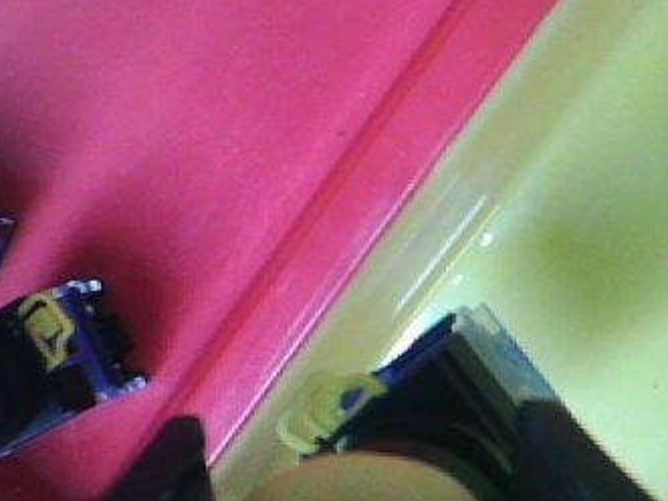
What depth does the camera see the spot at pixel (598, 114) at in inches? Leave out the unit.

8.6

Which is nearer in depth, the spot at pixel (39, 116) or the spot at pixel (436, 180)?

spot at pixel (436, 180)

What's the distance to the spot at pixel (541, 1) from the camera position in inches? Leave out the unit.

7.6

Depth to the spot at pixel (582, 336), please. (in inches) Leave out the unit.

8.7

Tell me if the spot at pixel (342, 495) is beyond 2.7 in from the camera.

Yes

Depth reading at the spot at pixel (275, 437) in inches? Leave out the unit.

9.2

